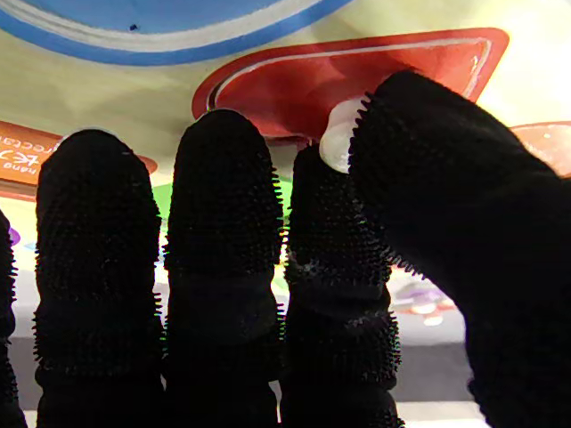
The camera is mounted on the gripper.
Prompt: Depth to the spot at <100, 67>, please. No need to be exact.
Response: about 0.07 meters

Prompt: What distance separates the spot at <147, 49> from the camera? No need to be exact.
Response: about 0.07 meters

Prompt: The spot at <436, 103>: more than 0.04 meters from the lens or not?
Response: yes

Prompt: please estimate depth for the spot at <206, 177>
No need to be exact.
Response: about 0.08 meters

Prompt: Give the depth of the spot at <284, 90> relative to the camera. No need to be exact.
Response: about 0.09 meters

Prompt: Distance between the spot at <147, 49> and the spot at <58, 312> please
No need to be exact.
Response: about 0.05 meters

